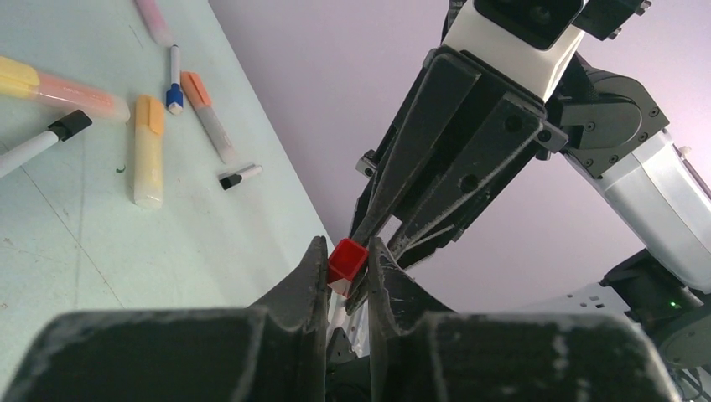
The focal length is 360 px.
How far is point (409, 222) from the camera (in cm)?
16.6
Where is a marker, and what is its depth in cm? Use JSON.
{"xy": [75, 121], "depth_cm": 25.5}
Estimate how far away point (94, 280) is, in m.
0.23
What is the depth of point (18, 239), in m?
0.20
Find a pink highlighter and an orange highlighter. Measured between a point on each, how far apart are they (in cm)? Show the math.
Pink highlighter: pixel (161, 38), depth ≈ 41.0 cm
Orange highlighter: pixel (191, 83), depth ≈ 41.9 cm
Difference in the image plane ≈ 5.8 cm
Depth difference = 41.9 - 41.0 = 0.9 cm
Distance = sqrt(difference in the image plane^2 + depth difference^2) = sqrt(5.8^2 + 0.9^2) = 5.9 cm
